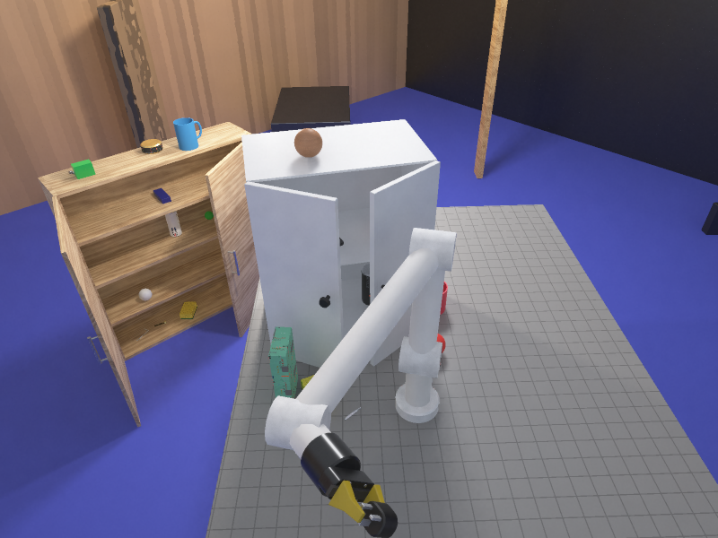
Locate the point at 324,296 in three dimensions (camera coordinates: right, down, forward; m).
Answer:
(-0.082, 0.065, 1.228)

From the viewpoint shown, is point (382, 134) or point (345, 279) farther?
point (345, 279)

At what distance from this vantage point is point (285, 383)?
4.061 ft

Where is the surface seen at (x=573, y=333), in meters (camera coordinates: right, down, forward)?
(0.619, 0.185, 1.488)

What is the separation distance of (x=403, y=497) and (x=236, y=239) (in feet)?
4.927

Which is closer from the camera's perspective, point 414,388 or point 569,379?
point 414,388

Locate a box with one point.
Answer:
(284, 363)

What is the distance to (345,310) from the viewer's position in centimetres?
157.3

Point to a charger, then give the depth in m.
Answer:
(379, 519), 0.693 m

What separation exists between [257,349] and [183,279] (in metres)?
1.227

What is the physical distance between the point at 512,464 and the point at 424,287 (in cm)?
45.4

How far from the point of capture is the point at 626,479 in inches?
44.29

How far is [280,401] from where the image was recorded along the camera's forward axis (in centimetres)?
86.2

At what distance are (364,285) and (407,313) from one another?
20.1cm

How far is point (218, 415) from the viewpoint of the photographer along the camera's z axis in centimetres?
215.5

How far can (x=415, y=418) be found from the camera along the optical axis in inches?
48.62

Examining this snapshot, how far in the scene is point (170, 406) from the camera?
2.196 meters

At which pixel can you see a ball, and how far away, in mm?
(308, 143), 1179 mm

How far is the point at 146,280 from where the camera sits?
2526mm

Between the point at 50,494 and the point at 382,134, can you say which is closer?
the point at 382,134
